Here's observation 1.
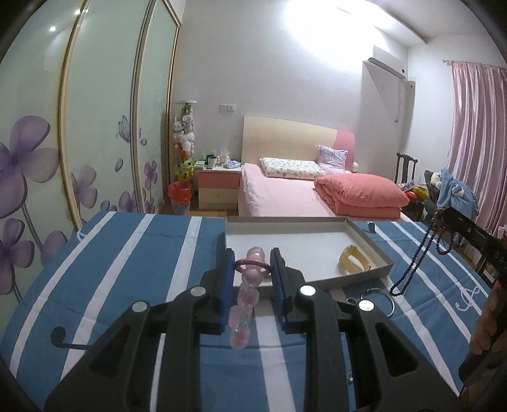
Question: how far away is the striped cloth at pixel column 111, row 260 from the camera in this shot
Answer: 0.29 m

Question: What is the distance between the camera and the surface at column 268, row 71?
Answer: 1.85 m

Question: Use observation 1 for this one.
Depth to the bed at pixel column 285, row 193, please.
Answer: 1.53 m

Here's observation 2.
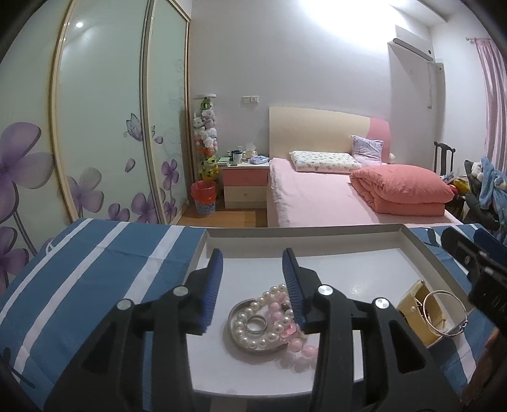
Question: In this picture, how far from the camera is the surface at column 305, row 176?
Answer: 1.51 m

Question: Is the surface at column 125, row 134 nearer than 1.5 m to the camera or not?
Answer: yep

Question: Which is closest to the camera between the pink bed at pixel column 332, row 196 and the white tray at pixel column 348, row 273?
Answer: the white tray

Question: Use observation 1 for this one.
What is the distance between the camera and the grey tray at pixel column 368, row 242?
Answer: 0.39 m

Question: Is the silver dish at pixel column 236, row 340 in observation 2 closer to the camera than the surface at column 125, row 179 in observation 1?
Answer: yep

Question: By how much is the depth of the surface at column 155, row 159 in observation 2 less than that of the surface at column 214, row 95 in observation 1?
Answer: 0.57 m

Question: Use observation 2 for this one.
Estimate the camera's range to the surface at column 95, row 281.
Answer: 0.19 m

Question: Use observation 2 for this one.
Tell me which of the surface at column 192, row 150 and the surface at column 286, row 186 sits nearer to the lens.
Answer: the surface at column 286, row 186

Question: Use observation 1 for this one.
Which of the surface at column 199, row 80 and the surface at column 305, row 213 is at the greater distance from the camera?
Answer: the surface at column 199, row 80

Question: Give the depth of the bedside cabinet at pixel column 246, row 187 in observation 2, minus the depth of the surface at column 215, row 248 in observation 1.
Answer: 1.50 m

